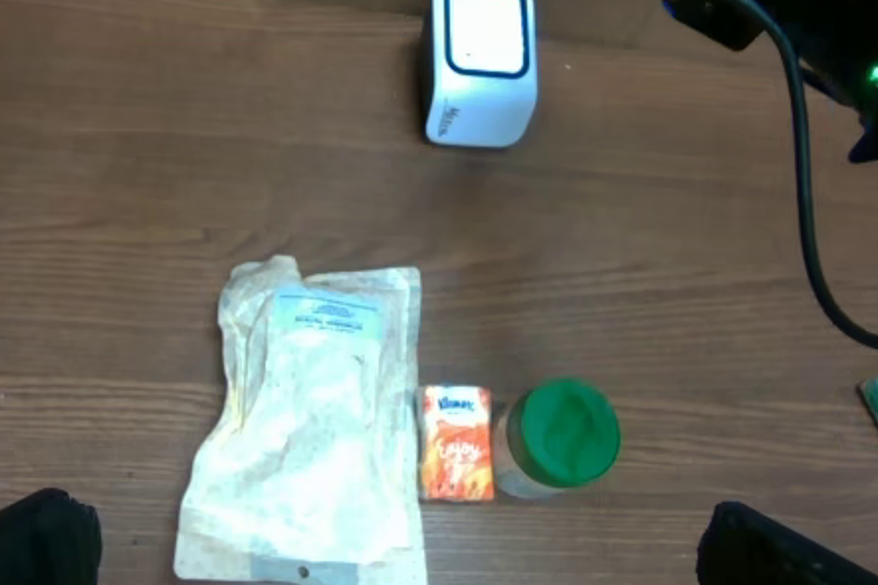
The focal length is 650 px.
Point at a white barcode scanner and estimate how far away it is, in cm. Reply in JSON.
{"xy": [480, 20], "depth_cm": 52.7}
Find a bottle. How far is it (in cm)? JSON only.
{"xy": [555, 431], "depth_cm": 39.3}
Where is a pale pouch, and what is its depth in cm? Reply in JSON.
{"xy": [300, 514], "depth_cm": 40.3}
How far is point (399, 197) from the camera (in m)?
0.538
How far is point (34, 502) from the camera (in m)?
0.086
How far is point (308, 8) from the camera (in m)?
0.600
